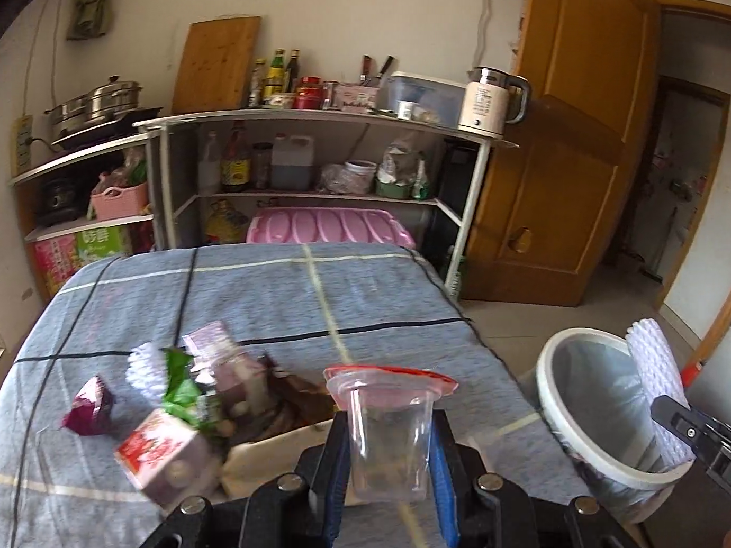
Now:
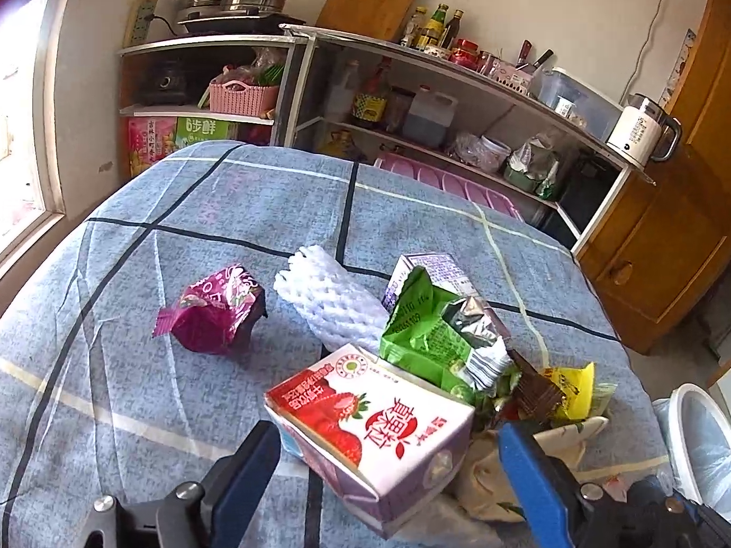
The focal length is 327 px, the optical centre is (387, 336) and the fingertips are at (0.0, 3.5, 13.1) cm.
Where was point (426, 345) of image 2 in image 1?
[180, 397]
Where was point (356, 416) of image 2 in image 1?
[147, 451]
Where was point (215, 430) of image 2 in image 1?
[107, 481]
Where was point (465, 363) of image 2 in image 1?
[196, 403]
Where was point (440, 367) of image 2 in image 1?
[184, 410]
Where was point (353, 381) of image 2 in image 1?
[154, 431]
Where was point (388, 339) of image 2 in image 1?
[165, 400]
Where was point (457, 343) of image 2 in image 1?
[195, 392]
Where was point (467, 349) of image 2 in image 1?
[198, 395]
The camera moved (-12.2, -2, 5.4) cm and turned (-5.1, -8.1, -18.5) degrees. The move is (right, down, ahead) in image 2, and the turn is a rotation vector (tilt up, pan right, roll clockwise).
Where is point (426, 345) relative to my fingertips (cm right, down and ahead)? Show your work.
In image 1: (180, 397)
Lens distortion: too large to triangulate
Estimated depth ~ 13.5 cm
Right of the camera = (x - centre x) * depth / focal length = (426 - 387) * 13.5 / 327 = 1.6 cm
Down from the camera = (y - centre y) * depth / focal length = (345 - 336) * 13.5 / 327 = 0.4 cm
Offset = (right, down, depth) - fingertips = (1.6, 0.4, 13.5) - (0.0, 3.5, 13.1) = (1.6, -3.1, 0.4) cm
Between the fingers? no
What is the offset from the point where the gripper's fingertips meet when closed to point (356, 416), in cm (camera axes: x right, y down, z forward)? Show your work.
In image 1: (147, 451)
Lens distortion: too large to triangulate
Estimated depth ~ 11.7 cm
Right of the camera = (x - centre x) * depth / focal length = (356 - 387) * 11.7 / 327 = -1.1 cm
Down from the camera = (y - centre y) * depth / focal length = (416 - 336) * 11.7 / 327 = 2.9 cm
Offset = (right, down, depth) - fingertips = (-1.1, 2.9, 11.7) - (0.0, 3.5, 13.1) = (-1.1, -0.6, -1.4) cm
Between the fingers? yes
